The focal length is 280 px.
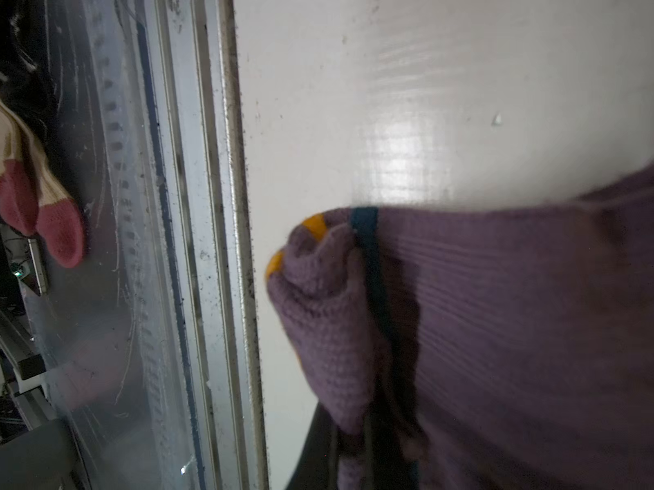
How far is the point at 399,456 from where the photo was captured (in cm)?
6.6

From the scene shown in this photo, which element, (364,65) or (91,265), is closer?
(364,65)

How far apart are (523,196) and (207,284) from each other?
14.9cm

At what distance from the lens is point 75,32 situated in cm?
19.0

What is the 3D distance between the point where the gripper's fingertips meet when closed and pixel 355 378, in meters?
0.033

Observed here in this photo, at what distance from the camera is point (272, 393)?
14.4 centimetres

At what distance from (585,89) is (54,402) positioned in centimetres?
70.3

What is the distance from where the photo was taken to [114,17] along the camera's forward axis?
0.525ft

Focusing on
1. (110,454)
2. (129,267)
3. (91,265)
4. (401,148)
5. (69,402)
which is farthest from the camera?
(69,402)

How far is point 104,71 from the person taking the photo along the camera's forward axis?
0.178 metres

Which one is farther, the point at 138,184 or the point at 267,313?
the point at 138,184

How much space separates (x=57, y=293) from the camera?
344 mm

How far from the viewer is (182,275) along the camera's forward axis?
6.73 inches

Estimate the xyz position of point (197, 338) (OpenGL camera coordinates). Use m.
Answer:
(-0.078, -0.053, -0.177)

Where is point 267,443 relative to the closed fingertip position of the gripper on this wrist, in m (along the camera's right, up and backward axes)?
(-0.038, -0.053, -0.060)

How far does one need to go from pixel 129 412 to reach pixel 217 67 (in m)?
0.294

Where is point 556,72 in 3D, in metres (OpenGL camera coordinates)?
(0.052, 0.037, -0.057)

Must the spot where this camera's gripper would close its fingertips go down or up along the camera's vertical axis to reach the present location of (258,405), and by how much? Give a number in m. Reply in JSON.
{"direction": "down", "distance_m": 0.034}

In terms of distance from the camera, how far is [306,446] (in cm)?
6.7

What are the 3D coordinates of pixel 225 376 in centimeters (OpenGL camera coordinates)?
(-5.7, -7.0, -16.4)

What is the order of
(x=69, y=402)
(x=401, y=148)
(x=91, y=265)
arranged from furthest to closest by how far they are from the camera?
(x=69, y=402), (x=91, y=265), (x=401, y=148)

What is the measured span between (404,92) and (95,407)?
17.41 inches

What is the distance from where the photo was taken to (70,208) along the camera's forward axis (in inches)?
9.45

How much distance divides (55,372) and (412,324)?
0.560 meters

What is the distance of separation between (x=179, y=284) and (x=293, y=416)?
99 mm

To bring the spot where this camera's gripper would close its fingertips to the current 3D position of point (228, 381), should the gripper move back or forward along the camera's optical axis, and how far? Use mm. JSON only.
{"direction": "forward", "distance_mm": 69}

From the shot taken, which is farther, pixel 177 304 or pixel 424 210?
pixel 177 304
